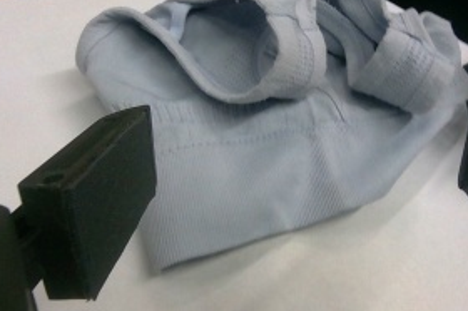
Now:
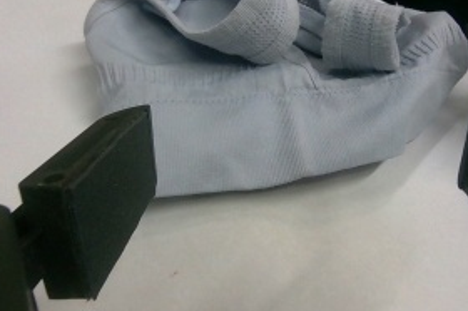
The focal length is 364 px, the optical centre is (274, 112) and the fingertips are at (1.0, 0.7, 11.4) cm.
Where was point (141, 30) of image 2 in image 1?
[141, 54]
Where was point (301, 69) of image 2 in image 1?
[328, 101]
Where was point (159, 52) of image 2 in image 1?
[167, 80]
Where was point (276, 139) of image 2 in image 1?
[309, 175]
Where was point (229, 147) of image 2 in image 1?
[260, 187]
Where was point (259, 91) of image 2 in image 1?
[290, 125]
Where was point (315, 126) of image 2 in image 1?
[346, 159]
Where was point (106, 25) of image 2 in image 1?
[103, 54]
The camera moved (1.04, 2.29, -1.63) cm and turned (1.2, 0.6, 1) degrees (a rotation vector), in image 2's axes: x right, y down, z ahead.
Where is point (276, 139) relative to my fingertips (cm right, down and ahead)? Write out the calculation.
Match in image 1: (309, 175)
Lens distortion: small
Corrected for the turn = (309, 175) rotated by (-1.2, -0.6, -1) degrees = (306, 182)
Shift in y = 182 - 139 = 43 px
Pixels from centre = 182 - 112 = 70 px
Depth = (focal length * move down - pixels from centre * move ahead) / shift = (364 * 2.29 - 70 * (-1.63)) / 43 = (833.56 - (-114.1)) / 43 = 947.66 / 43 = 22.0 cm
Right of the camera = (x - centre x) * depth / focal length = (276 - 274) * 22.0 / 364 = 0.1 cm
Down from the camera = (y - centre y) * depth / focal length = (139 - 112) * 22.0 / 364 = 1.6 cm
From the fingertips = (right, down, depth) - fingertips = (0.1, 1.6, 22.0) - (1.0, 0.7, 11.4) = (-0.9, 0.9, 10.6) cm
Between the fingers? no
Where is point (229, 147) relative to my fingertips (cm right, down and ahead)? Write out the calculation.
Match in image 1: (260, 187)
Lens distortion: small
Corrected for the turn = (260, 187) rotated by (-1.2, -0.6, -1) degrees = (257, 195)
Shift in y = 195 - 147 = 48 px
Pixels from centre = 195 - 112 = 83 px
Depth = (focal length * move down - pixels from centre * move ahead) / shift = (364 * 2.29 - 83 * (-1.63)) / 48 = (833.56 - (-135.29)) / 48 = 968.85 / 48 = 20.2 cm
Right of the camera = (x - centre x) * depth / focal length = (229 - 274) * 20.2 / 364 = -2.5 cm
Down from the camera = (y - centre y) * depth / focal length = (147 - 112) * 20.2 / 364 = 1.9 cm
From the fingertips = (right, down, depth) - fingertips = (-2.5, 1.9, 20.2) - (1.0, 0.7, 11.4) = (-3.5, 1.2, 8.8) cm
Between the fingers? no
